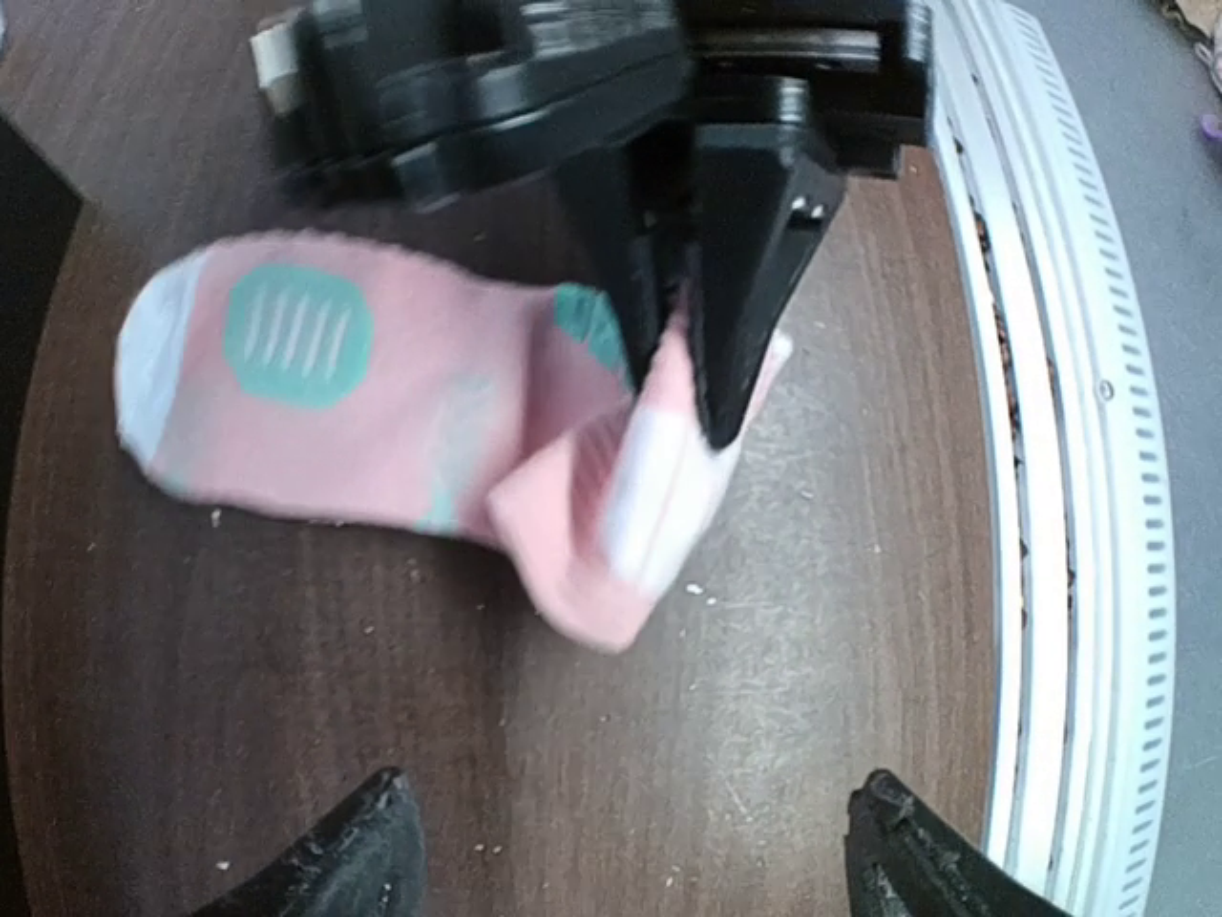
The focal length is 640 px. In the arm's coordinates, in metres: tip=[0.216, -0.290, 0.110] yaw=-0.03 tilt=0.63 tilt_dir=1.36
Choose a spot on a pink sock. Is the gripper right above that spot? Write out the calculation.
Pink sock: at (308, 377)
Spot straight below the gripper: (590, 706)
Offset right in the image ≈ -0.095 m
Offset up in the image ≈ 0.101 m
Image right, in the arm's axes = (cos(yaw), sin(yaw)) = (cos(-0.03), sin(-0.03)) = (1.000, -0.030)
Image up, in the arm's axes = (-sin(yaw), cos(yaw)) = (0.030, 1.000)
Move = offset right × image right + offset up × image up = -0.095 × (1.000, -0.030) + 0.101 × (0.030, 1.000) = (-0.092, 0.104) m
New position = tip + move = (0.216, -0.290) + (-0.092, 0.104) = (0.124, -0.186) m
Distance to move = √((-0.092)² + 0.104²) = 0.139 m
Lined up (within 0.02 m)? 0.139 ≥ 0.02, so no
